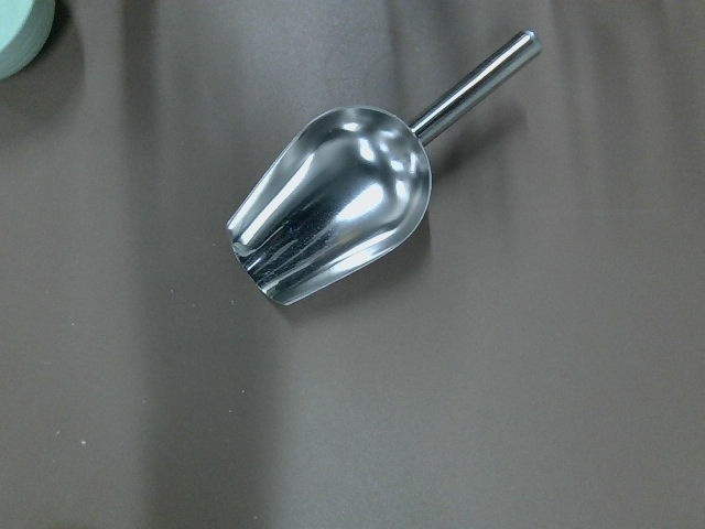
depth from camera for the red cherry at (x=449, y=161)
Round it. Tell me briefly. I can't spot any red cherry.
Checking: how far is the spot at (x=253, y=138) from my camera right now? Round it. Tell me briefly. The camera sees the spot at (x=253, y=138) at a depth of 0.36m.
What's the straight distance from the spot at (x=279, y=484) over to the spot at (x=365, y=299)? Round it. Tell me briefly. Measured point to point, the spot at (x=279, y=484) and the spot at (x=365, y=299) are 0.14m apart.
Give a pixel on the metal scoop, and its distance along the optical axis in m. (x=331, y=214), 0.33m
